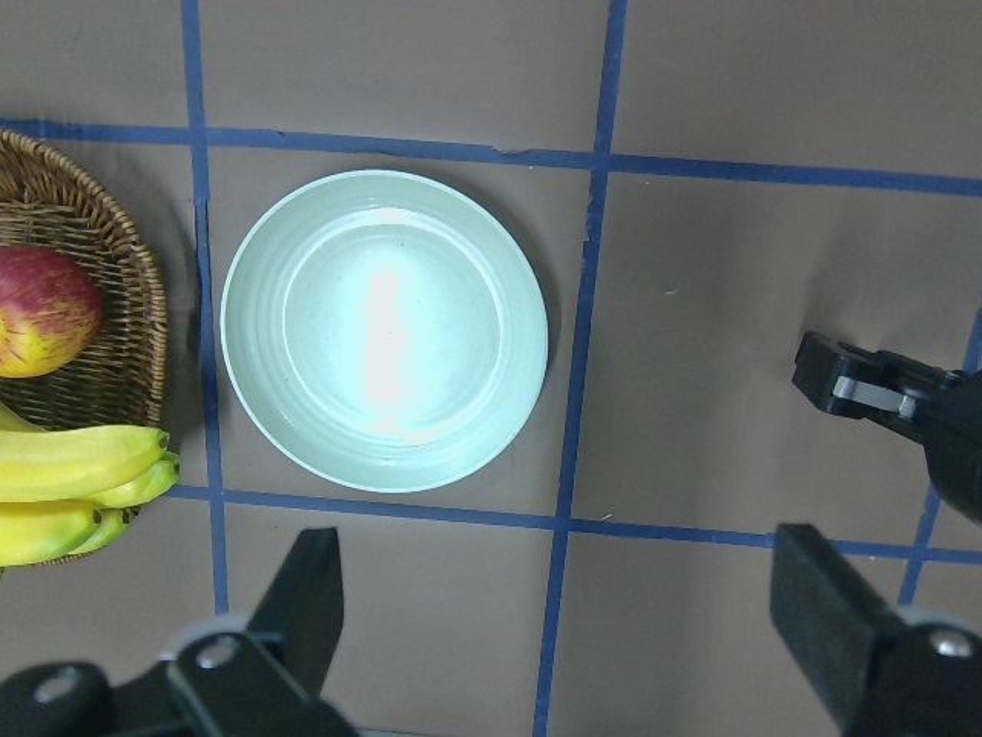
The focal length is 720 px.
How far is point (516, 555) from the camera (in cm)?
49.3
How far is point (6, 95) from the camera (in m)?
0.422
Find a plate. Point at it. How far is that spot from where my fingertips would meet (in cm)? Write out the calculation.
Where the fingertips would meet: at (554, 540), depth ~ 15.9 cm
Plate: at (387, 341), depth ~ 44.6 cm
Forward = object depth - fingertip depth = 44.6 - 15.9 = 28.7 cm
Right of the fingertips ~ -8.3 cm
Down from the fingertips ~ -5.4 cm
Straight-line distance = sqrt(forward**2 + right**2 + down**2) = sqrt(28.7**2 + (-8.3)**2 + (-5.4)**2) = 30.4 cm
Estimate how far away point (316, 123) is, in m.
0.418
